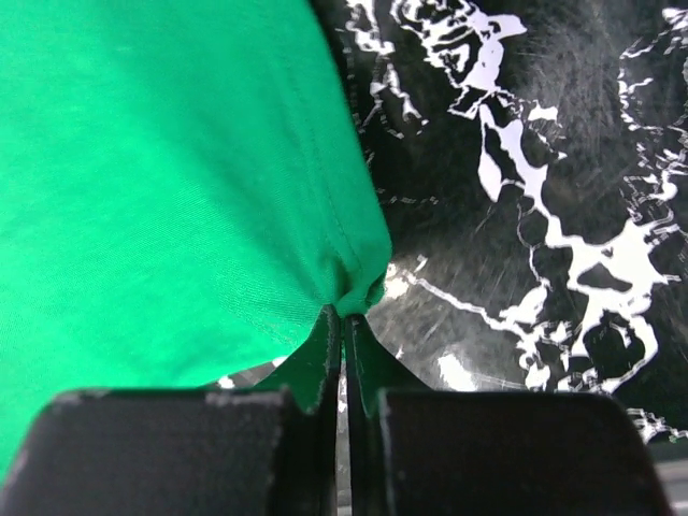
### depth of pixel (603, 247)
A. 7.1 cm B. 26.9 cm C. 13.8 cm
C. 13.8 cm

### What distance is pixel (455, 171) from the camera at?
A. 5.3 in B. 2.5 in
A. 5.3 in

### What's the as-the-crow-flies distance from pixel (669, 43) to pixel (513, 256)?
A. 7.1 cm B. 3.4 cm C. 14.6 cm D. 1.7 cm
A. 7.1 cm

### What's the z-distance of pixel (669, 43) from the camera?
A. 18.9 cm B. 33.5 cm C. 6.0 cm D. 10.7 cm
D. 10.7 cm

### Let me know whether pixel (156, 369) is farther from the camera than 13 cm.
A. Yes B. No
A. Yes

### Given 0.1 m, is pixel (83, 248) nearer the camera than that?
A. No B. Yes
A. No

